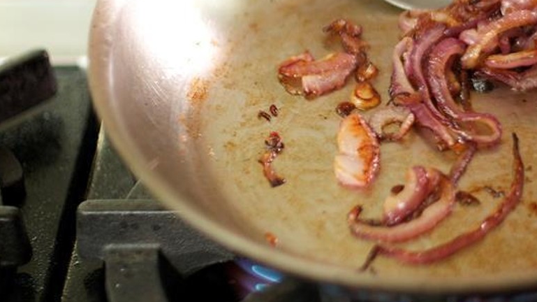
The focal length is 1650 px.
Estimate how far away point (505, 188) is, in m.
0.612
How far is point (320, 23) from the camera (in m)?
0.703
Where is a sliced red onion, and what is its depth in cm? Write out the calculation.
Pixel: (473, 232)
Edges: (414, 263), (524, 179)
Size in pixels = √((524 − 414)² + (263 − 179)²) = 138 px
True size ≈ 5.0 cm
Depth = focal length × true size / size in pixels = 1650 × 5.0 / 138 = 59.8 cm
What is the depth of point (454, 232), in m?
0.596
